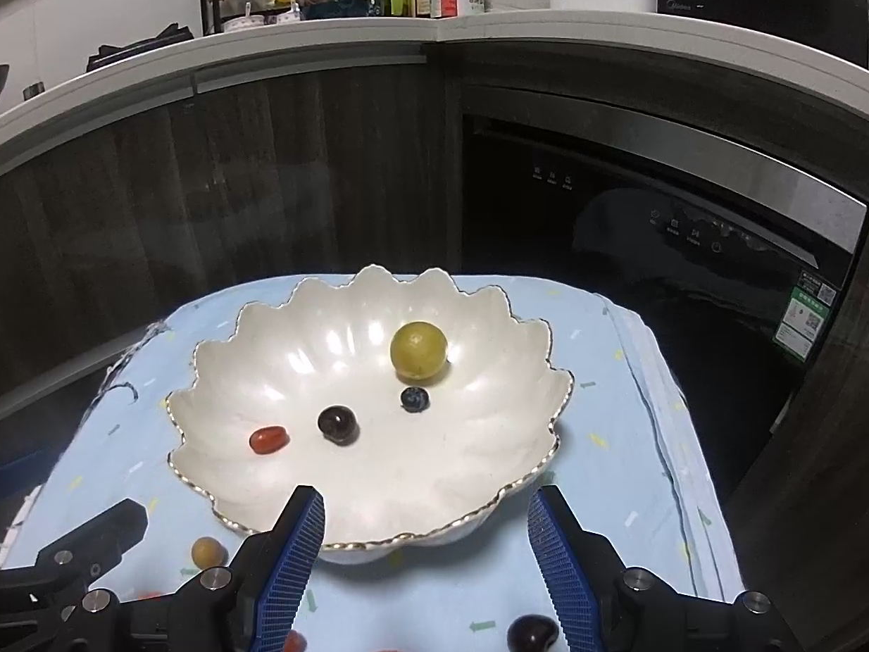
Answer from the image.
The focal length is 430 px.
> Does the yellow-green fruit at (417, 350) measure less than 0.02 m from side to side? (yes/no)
no
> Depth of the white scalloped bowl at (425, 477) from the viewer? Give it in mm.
about 297 mm
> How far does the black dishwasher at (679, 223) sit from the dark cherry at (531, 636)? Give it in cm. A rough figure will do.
about 42 cm
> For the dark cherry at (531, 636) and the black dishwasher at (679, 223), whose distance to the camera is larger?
the black dishwasher
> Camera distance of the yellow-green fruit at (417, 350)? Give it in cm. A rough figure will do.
about 35 cm
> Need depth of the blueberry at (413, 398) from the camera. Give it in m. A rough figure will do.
about 0.34 m
